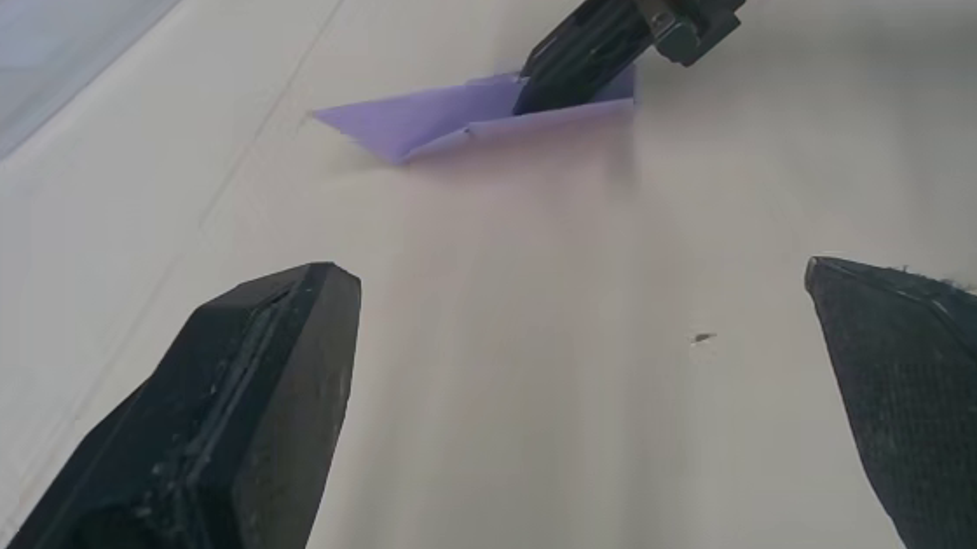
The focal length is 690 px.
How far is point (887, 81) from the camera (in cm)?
31.8
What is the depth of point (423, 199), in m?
0.295
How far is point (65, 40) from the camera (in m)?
0.377
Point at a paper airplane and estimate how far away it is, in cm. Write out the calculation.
Location: (471, 119)
Endpoints: (472, 80), (484, 137)
Size in pixels = sqrt((484 - 472)**2 + (137 - 80)**2) = 58 px
Actual size ~ 2.6 cm
Depth = focal length * actual size / size in pixels = 690 * 2.6 / 58 = 30.9 cm
